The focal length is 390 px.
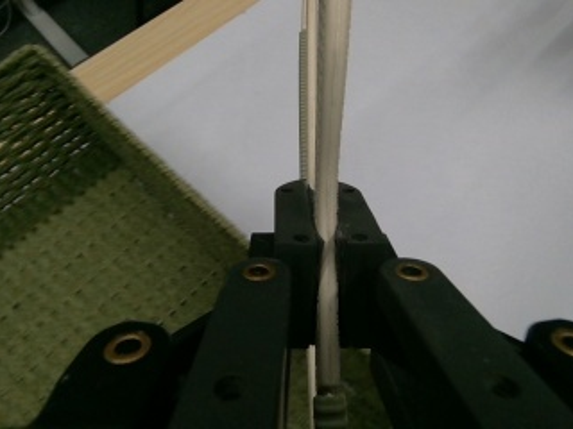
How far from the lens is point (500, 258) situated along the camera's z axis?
0.33 m

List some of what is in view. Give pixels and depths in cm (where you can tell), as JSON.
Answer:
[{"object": "hanger", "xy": [328, 108]}, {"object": "basket", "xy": [25, 269], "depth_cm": 33.2}]

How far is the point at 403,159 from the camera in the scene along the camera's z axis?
0.38m

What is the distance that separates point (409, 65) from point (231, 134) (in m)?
0.21

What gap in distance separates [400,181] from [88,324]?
0.30m

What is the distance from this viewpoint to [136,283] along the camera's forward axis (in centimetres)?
32.2

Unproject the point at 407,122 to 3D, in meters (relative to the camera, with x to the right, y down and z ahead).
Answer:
(0.124, -0.095, 0.396)

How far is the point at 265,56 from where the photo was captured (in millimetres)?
447

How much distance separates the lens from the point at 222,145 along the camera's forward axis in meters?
0.39

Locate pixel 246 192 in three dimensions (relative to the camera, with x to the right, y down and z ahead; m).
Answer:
(-0.038, -0.021, 0.366)

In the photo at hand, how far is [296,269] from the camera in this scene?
0.09 metres

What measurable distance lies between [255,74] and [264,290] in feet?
1.32

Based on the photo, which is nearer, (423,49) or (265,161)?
(265,161)

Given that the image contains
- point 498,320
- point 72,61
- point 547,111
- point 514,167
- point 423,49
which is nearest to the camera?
point 498,320

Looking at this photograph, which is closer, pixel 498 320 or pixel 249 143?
pixel 498 320

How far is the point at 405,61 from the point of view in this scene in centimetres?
43.4

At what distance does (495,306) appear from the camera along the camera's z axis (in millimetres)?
307

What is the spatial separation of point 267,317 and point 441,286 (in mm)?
34
